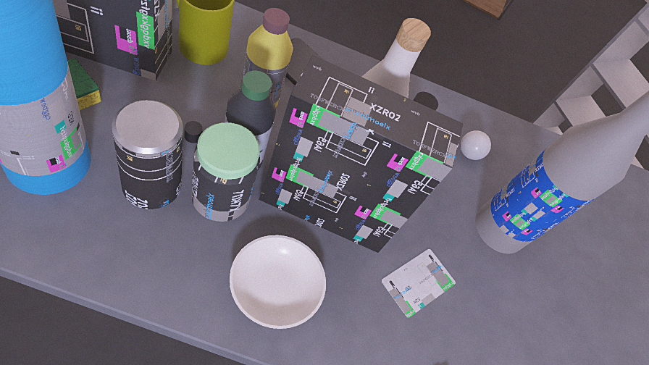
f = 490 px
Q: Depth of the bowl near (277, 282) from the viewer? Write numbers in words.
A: Fifty-six centimetres
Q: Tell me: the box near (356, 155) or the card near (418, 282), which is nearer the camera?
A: The box
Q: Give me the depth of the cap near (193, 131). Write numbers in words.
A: Sixty-two centimetres
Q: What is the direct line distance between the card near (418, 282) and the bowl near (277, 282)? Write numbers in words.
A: Eighteen centimetres
